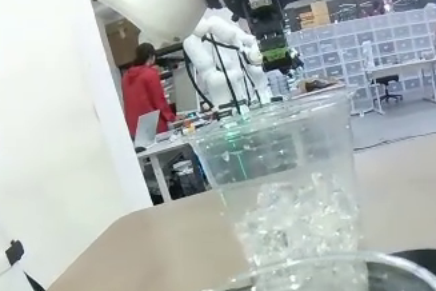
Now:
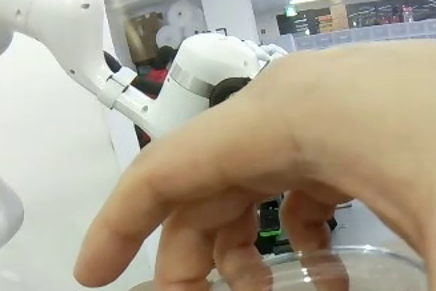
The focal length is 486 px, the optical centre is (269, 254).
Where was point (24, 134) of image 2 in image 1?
[6, 109]
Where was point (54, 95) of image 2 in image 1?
[35, 67]
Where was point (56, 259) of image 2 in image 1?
[42, 240]
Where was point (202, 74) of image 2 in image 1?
out of view
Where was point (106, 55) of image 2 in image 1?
out of view
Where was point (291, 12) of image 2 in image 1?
hidden
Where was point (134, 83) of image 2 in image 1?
out of view
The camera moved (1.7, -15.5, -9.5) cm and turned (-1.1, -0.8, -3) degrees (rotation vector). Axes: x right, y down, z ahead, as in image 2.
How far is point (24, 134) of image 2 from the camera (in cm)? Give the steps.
Same point in image 1: (6, 109)
Lens distortion: too large to triangulate
Estimated depth ≈ 164.9 cm
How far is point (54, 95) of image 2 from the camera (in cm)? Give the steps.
Same point in image 1: (35, 67)
Lens distortion: too large to triangulate
Estimated depth ≈ 159.1 cm
